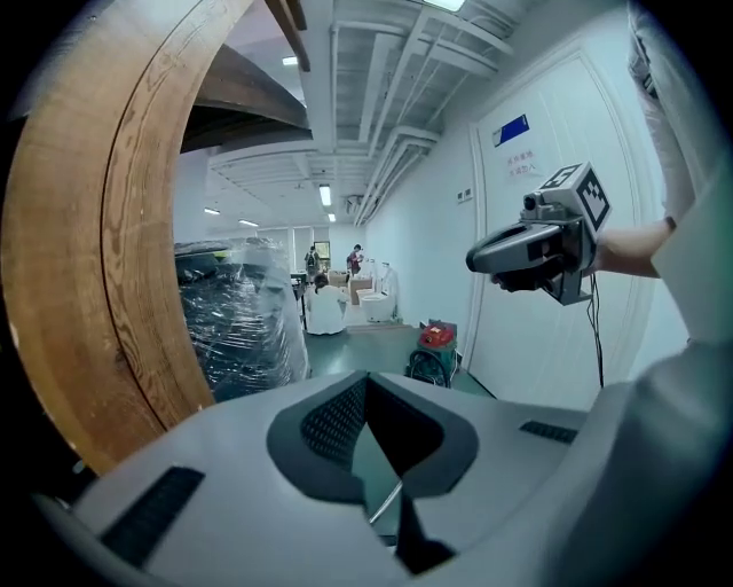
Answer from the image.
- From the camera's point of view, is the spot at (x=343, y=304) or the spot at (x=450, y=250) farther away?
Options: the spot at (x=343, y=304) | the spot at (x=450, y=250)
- the spot at (x=343, y=304)
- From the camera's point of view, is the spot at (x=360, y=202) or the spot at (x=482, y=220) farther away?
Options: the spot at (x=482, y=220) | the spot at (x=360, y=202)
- the spot at (x=360, y=202)
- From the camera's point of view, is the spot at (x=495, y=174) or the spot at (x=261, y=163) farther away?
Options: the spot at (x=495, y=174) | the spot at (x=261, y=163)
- the spot at (x=261, y=163)
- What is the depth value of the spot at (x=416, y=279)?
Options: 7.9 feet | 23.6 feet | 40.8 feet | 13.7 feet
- 7.9 feet
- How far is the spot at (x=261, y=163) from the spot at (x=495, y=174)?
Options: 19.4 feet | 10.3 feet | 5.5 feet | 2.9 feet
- 10.3 feet
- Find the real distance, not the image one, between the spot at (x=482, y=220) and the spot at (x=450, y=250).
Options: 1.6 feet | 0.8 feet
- 1.6 feet
